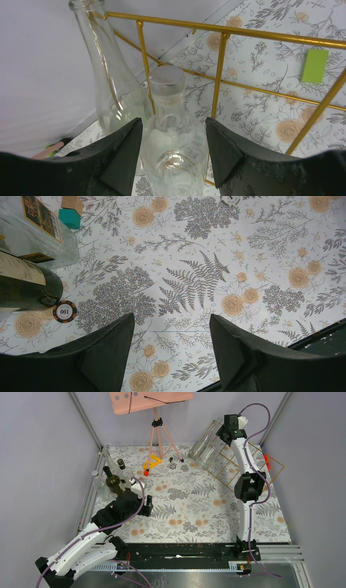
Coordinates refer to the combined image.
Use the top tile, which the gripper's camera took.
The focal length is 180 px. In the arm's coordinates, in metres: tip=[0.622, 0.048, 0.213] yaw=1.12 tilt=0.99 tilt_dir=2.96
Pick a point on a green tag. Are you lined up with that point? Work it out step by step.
Green tag: pixel (314, 65)
Going straight down, the gripper lands at: (194, 118)
Gap right in the picture ~ 0.156 m
Gap up in the picture ~ 0.078 m
Picture right, in the arm's axes = (cos(yaw), sin(yaw)) = (cos(1.12), sin(1.12)) = (0.436, 0.900)
Picture up, in the arm's axes = (-sin(yaw), cos(yaw)) = (-0.900, 0.436)
Move = gap right * picture right + gap up * picture up = 0.156 * (0.436, 0.900) + 0.078 * (-0.900, 0.436) = (-0.002, 0.174) m
New position = tip + move = (0.622, 0.048) + (-0.002, 0.174) = (0.620, 0.222) m
Distance to move = sqrt((-0.002)**2 + 0.174**2) = 0.174 m
Lined up (within 0.02 m)? 0.174 >= 0.02, so no
